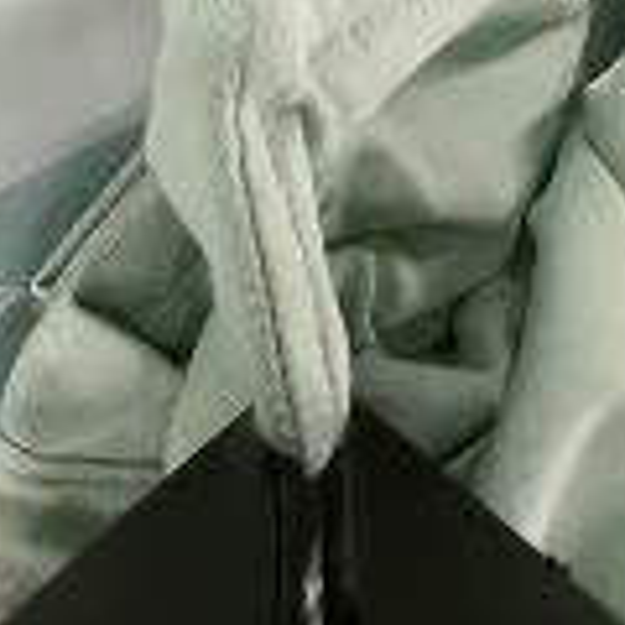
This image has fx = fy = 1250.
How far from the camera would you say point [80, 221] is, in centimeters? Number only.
19.8
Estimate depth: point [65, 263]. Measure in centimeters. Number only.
19.9
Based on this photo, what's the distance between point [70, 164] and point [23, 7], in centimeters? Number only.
2.7
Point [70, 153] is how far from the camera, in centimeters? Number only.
19.2
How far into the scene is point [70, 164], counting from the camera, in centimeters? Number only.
19.3
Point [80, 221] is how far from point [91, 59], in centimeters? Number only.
2.6
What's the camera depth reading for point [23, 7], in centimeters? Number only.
17.6
